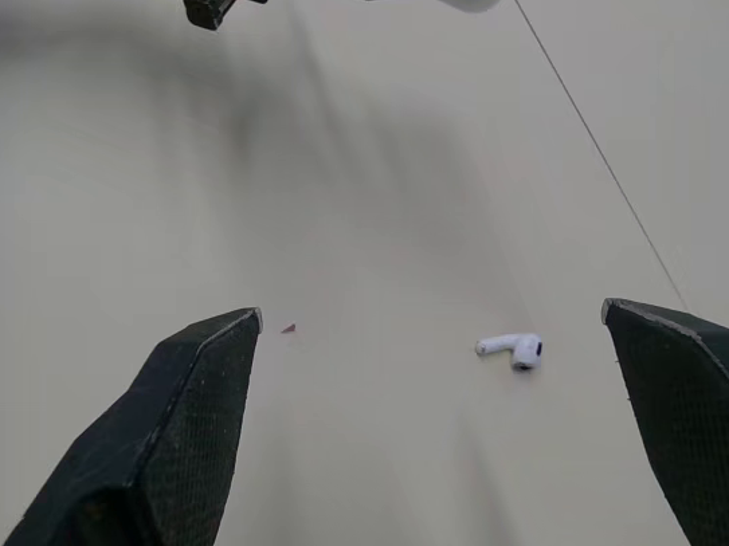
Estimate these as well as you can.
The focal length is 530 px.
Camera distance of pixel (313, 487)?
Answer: ~18.7 cm
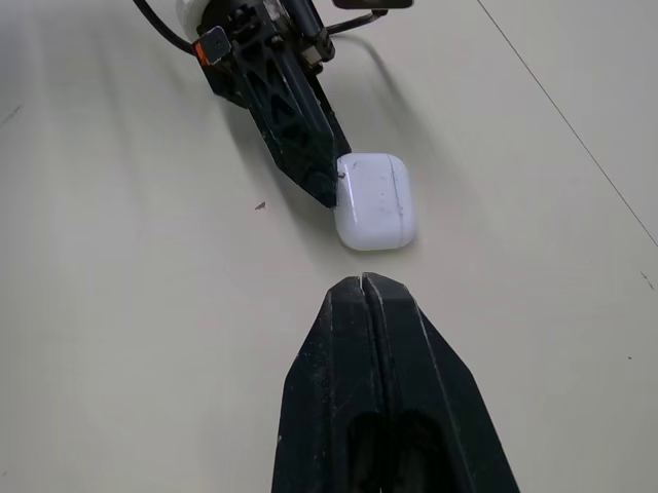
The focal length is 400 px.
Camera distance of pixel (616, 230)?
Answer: ~22.8 cm
